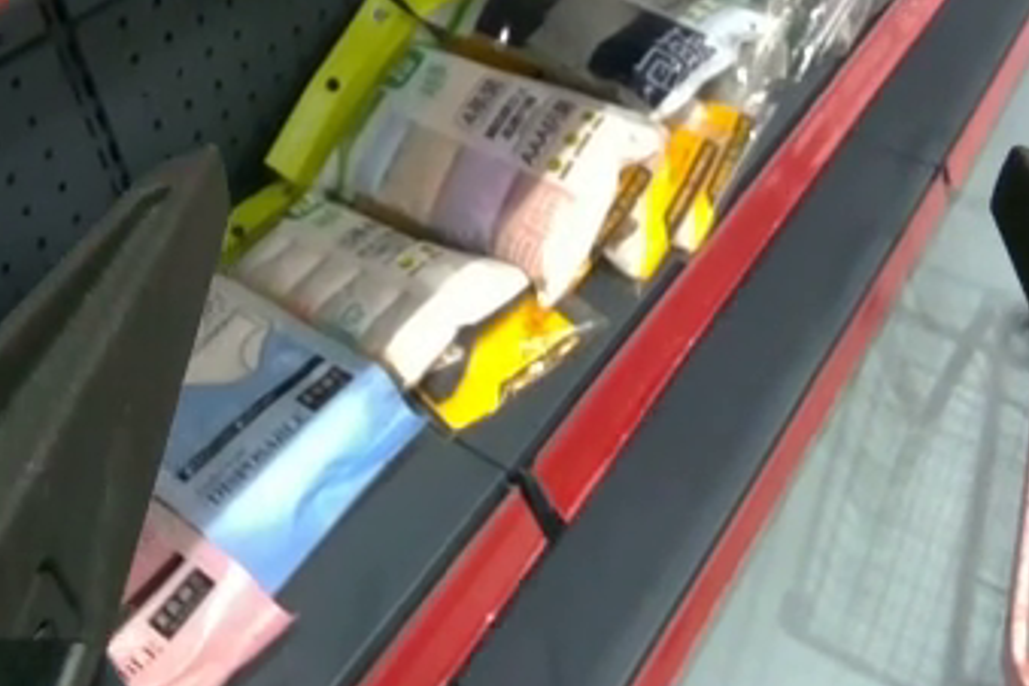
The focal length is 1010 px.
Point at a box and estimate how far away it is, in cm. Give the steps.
Pixel: (295, 420)
Endpoints: (182, 513), (329, 340)
Apparent span = √((329 - 182)² + (513 - 340)²) = 227 px
True span ≈ 11.4 cm
Depth = focal length × true span / apparent span = 1010 × 11.4 / 227 = 50.7 cm
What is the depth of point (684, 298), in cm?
63.2
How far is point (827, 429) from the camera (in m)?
1.145
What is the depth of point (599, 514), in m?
0.938
